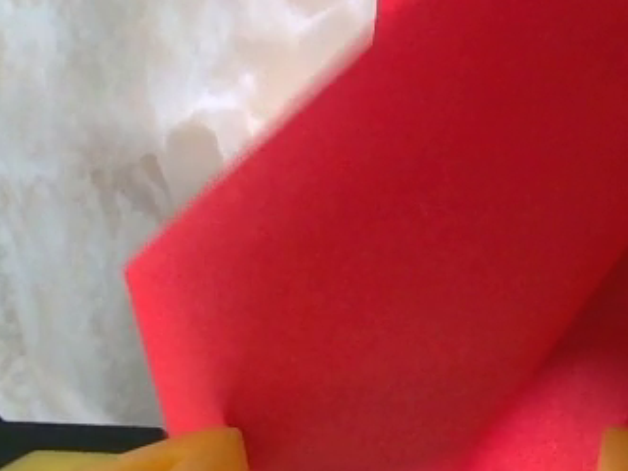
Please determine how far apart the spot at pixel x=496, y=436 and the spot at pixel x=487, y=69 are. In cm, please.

about 5 cm

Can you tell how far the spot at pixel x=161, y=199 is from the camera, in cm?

about 19 cm

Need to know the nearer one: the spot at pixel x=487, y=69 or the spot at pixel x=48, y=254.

the spot at pixel x=487, y=69

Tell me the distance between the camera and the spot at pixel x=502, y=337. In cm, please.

about 9 cm

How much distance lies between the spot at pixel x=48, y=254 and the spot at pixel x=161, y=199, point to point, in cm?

about 9 cm

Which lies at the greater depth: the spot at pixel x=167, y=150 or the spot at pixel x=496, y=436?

the spot at pixel x=167, y=150

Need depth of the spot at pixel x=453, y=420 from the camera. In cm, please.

about 9 cm

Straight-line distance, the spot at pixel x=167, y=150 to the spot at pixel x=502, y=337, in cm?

about 11 cm

